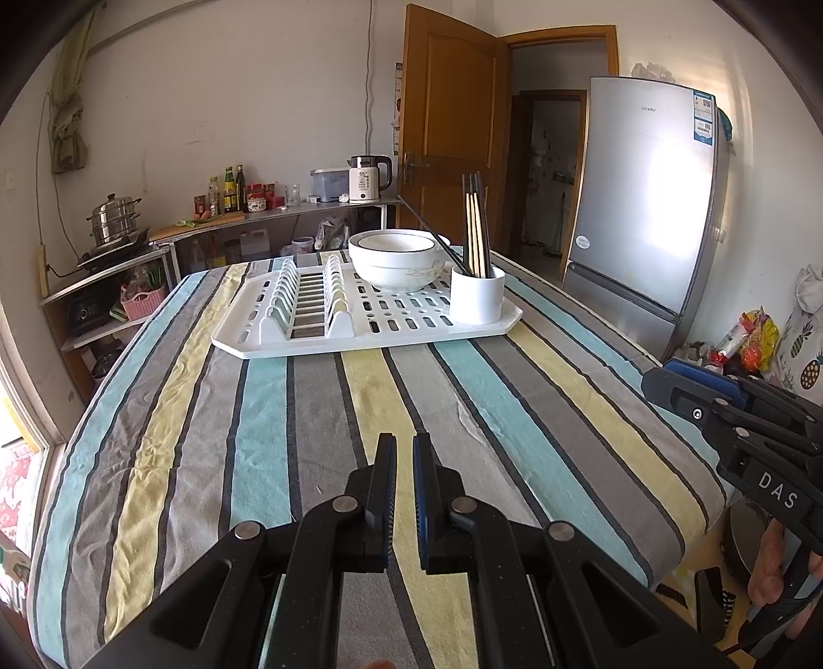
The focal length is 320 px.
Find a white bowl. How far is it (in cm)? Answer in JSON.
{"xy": [398, 261], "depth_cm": 40.7}
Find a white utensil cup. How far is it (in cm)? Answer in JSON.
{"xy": [476, 298], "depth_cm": 36.9}
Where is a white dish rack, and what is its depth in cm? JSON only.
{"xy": [301, 312], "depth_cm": 41.2}
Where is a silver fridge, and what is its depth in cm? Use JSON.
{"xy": [658, 238], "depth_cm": 70.8}
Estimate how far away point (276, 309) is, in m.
0.35
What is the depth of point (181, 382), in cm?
28.2
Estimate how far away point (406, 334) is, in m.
0.36
